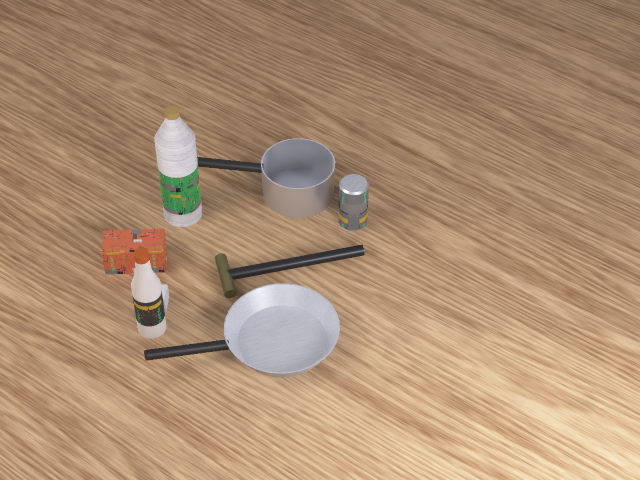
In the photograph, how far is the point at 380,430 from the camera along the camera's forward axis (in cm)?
238.1

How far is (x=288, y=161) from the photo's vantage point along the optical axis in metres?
2.87

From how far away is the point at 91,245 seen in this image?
271.8cm

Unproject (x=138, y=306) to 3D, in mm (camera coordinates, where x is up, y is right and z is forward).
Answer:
(-135, -369, 2468)

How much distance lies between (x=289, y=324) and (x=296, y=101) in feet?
2.40

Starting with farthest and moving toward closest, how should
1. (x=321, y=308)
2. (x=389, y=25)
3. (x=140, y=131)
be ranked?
(x=389, y=25) → (x=140, y=131) → (x=321, y=308)

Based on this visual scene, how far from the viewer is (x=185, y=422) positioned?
239.1 cm

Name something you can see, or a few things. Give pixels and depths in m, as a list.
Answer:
- can (353, 202): 2.683 m
- pot (290, 176): 2.870 m

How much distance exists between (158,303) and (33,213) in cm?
49.3

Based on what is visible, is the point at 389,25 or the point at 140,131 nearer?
the point at 140,131

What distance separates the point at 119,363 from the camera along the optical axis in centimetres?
249.1

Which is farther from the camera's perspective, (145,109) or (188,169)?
(145,109)

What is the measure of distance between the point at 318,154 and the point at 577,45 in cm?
85.3

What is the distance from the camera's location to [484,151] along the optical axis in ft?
9.64

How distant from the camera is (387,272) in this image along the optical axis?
105.00 inches

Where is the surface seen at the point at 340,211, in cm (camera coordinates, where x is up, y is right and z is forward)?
(6.4, 4.6, 272.7)

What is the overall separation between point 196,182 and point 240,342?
395 millimetres

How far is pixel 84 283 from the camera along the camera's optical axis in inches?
103.95
